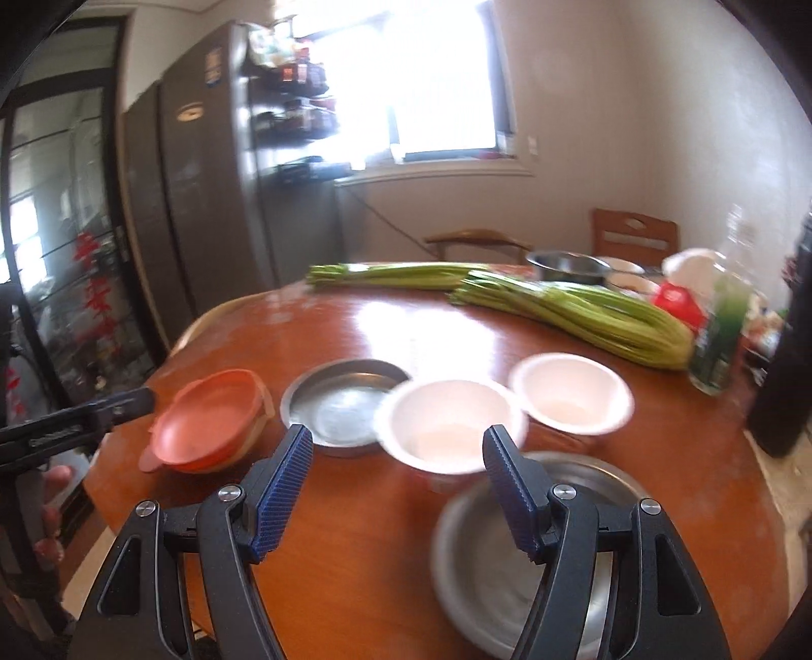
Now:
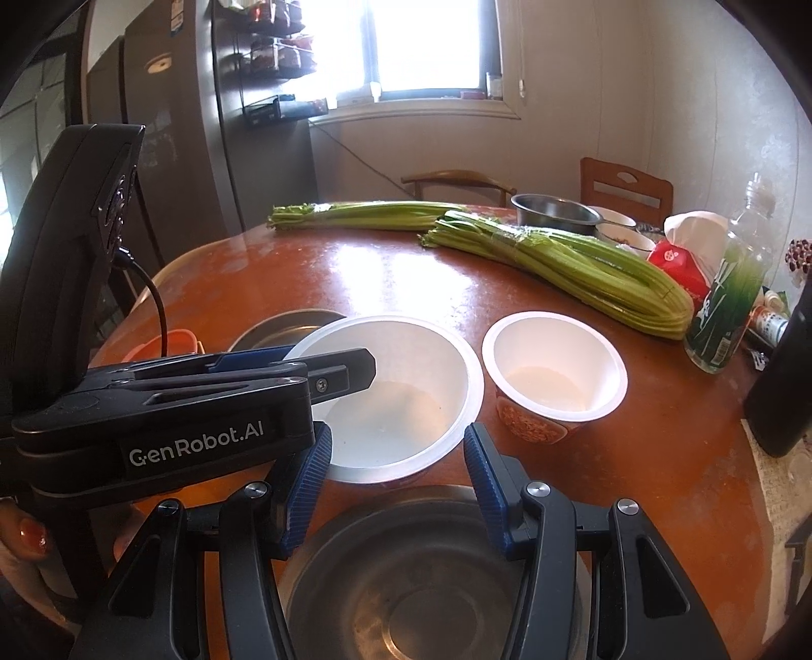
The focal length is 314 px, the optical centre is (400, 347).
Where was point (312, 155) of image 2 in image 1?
[339, 214]
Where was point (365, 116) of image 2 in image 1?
[388, 178]
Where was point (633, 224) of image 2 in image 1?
[639, 269]
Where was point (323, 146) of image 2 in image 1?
[349, 206]
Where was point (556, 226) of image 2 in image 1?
[570, 279]
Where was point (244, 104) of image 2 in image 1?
[278, 163]
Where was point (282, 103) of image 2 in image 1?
[313, 164]
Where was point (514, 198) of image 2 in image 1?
[531, 256]
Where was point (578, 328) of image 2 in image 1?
[592, 366]
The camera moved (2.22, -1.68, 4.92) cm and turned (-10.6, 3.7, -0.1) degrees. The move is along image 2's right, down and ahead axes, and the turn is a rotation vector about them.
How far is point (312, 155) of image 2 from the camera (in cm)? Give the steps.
In image 1: (339, 214)
Lens distortion: too large to triangulate
Depth by eye: about 119.9 cm
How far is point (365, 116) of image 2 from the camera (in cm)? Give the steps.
In image 1: (388, 178)
Lens distortion: too large to triangulate
Depth by eye: about 108.0 cm
